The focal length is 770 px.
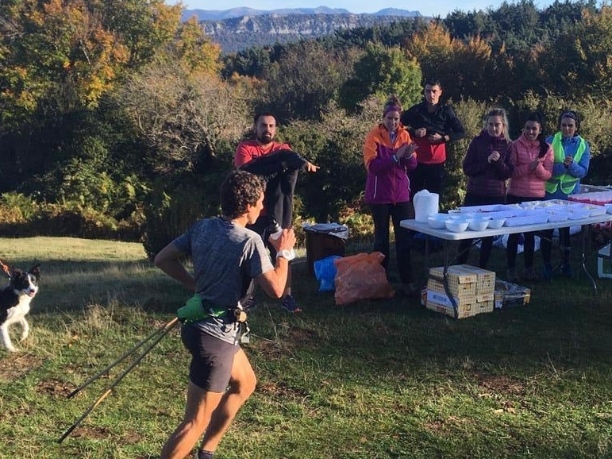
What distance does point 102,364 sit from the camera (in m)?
6.38

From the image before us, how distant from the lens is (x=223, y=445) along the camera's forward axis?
483cm

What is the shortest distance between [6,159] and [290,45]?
35905 mm

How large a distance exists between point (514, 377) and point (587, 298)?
7.60ft

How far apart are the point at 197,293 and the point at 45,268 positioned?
964 centimetres

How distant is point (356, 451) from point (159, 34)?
36125mm

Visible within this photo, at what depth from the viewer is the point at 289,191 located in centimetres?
769

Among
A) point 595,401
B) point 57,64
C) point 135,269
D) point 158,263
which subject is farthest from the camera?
point 57,64

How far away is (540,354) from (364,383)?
1.58 metres

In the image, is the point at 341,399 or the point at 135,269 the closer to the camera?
the point at 341,399

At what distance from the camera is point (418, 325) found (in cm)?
705

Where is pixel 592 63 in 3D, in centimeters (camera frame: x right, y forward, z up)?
(1368, 3548, 798)

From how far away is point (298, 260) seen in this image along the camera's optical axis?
9.52m

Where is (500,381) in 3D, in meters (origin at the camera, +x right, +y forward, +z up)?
(1.47, 5.71, -1.15)

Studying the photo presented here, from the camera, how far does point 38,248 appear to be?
17.1m

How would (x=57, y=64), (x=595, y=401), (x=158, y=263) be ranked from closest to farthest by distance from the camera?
(x=158, y=263)
(x=595, y=401)
(x=57, y=64)

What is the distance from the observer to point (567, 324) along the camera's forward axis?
6955mm

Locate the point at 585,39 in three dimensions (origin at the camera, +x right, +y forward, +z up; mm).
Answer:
(13772, 36665, 9409)

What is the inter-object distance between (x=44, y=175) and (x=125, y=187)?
3449mm

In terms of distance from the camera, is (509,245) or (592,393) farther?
(509,245)

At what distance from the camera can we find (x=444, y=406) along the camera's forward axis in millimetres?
5274

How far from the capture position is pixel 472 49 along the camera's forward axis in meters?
43.4

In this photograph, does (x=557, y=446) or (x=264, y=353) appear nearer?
(x=557, y=446)
